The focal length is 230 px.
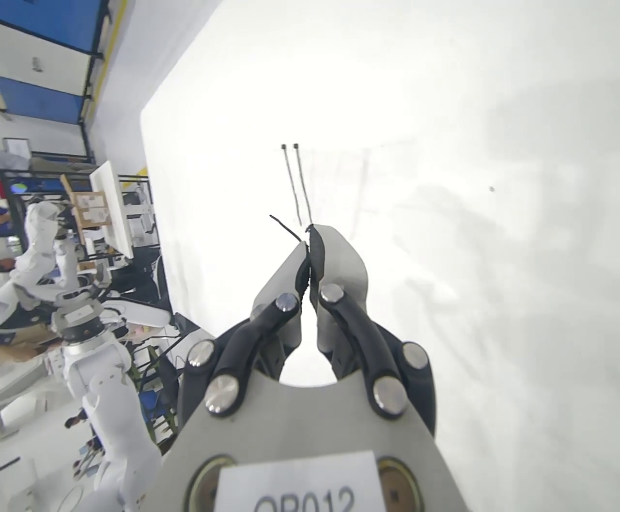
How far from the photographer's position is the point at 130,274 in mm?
2170

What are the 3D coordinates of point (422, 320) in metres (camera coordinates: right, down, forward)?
(0.102, 0.071, 0.203)

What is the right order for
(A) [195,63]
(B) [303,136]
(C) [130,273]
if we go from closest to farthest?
(B) [303,136] → (A) [195,63] → (C) [130,273]

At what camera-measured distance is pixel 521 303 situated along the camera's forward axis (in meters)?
0.157

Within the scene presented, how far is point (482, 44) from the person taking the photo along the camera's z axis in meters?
0.146

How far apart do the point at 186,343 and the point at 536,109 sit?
11.433 ft

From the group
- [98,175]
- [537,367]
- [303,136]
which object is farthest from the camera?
[98,175]

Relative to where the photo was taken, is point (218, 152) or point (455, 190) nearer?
point (455, 190)

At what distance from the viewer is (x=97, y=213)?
144.2 cm

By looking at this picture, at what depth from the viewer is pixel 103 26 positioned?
2.387 meters

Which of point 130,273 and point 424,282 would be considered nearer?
point 424,282

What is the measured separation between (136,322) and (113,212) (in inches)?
32.14

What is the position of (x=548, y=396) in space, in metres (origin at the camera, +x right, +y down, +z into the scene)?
(0.167, 0.109, 0.154)

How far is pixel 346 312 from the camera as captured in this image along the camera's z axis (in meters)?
0.075

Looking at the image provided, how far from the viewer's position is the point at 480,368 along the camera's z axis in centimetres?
17.9

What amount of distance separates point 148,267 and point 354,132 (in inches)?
111.16

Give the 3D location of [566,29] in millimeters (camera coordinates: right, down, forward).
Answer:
(144, -122, 122)

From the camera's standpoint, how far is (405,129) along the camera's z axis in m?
0.187

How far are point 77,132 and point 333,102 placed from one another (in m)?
5.469

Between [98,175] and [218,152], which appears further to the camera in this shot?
[98,175]

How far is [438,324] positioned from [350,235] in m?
0.116

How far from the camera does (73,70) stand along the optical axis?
274.2 centimetres

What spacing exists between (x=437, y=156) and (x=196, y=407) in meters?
0.211
